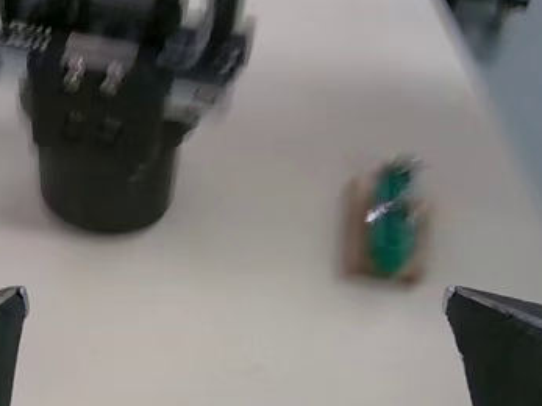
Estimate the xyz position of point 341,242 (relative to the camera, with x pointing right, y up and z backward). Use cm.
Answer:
(2.4, -1.4, -22.6)

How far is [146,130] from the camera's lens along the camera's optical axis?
17.7 cm

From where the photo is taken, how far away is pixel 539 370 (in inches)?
3.14

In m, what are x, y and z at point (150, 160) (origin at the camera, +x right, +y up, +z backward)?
(-0.037, 0.013, -0.188)

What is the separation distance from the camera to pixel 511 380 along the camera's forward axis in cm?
8.5

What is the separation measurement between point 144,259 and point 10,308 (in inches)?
4.57

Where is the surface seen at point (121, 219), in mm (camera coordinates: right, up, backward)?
(-50, -5, -202)

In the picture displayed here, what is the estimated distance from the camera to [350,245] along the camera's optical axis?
0.222m

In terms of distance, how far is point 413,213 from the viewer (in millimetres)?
228

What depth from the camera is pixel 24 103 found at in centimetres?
17.6

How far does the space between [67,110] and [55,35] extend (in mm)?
22

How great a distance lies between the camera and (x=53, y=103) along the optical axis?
171 mm

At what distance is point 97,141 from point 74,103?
1.3 cm

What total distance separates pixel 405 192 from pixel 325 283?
46mm

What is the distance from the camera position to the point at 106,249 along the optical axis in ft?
0.664

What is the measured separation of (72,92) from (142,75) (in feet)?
0.068

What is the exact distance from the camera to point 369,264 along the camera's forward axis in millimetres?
214
